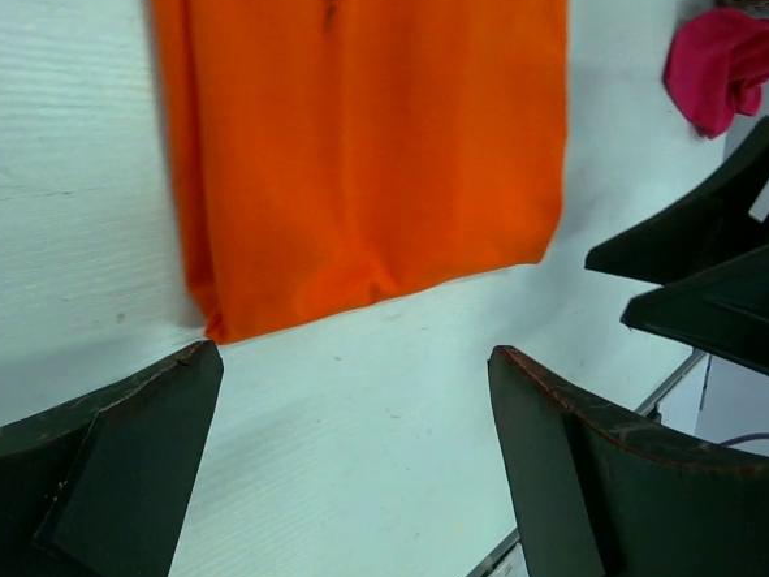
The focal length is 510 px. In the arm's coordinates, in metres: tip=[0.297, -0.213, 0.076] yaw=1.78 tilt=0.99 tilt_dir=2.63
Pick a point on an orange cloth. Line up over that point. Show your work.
Orange cloth: pixel (367, 129)
Going straight down, the gripper lands at: (276, 330)
Gap right in the image ≈ 0.043 m
Gap up in the image ≈ 0.070 m
Image right, in the arm's axes = (cos(yaw), sin(yaw)) = (cos(1.78), sin(1.78)) = (-0.208, 0.978)
Image up, in the arm's axes = (-sin(yaw), cos(yaw)) = (-0.978, -0.208)
Move = gap right · image right + gap up · image up = 0.043 · (-0.208, 0.978) + 0.070 · (-0.978, -0.208) = (-0.077, 0.027) m
New position = tip + move = (0.297, -0.213) + (-0.077, 0.027) = (0.220, -0.186) m
Length of the move = √((-0.077)² + 0.027²) = 0.082 m
Lined up to begin with (within 0.02 m)? 0.082 ≥ 0.02, so no
